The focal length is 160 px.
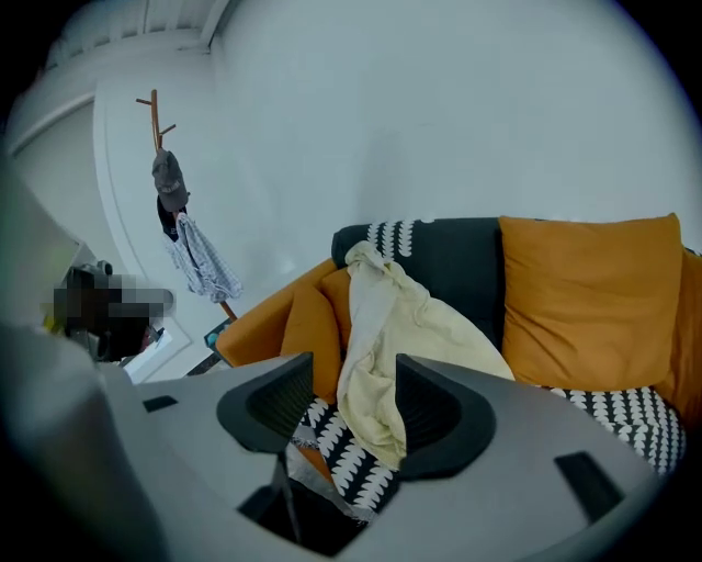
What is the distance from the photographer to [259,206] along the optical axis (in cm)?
111.2

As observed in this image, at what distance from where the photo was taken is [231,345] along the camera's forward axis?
425 millimetres

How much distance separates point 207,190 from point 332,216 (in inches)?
37.97

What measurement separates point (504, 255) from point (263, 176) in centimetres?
128.1

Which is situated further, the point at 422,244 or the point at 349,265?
the point at 349,265

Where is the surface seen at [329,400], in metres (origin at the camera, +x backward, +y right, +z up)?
(-0.329, -0.051, -0.287)

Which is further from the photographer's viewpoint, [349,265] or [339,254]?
[339,254]

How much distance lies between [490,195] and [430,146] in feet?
0.71

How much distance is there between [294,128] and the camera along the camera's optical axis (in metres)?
0.61

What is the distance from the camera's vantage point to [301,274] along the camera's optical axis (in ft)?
4.00

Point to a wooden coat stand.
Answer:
(155, 122)

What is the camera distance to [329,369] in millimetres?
343

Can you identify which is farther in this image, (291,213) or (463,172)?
(291,213)

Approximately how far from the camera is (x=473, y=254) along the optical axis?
39.0 cm

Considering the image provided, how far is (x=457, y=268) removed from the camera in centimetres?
42.4

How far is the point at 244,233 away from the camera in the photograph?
1.10 m

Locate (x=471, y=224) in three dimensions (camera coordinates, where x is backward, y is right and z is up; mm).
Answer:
(-393, 332, 142)

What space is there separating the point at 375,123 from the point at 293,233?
2.563 feet
